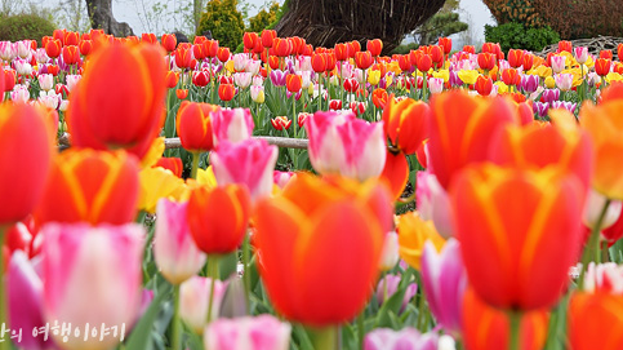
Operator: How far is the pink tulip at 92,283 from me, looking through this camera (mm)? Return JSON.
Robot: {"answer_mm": 548}
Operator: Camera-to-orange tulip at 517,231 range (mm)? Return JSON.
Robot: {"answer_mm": 545}
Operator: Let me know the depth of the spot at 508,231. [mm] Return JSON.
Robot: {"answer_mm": 545}
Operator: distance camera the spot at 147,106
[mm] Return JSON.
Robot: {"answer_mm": 607}
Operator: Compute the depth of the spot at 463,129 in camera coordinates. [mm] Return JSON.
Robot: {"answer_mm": 592}
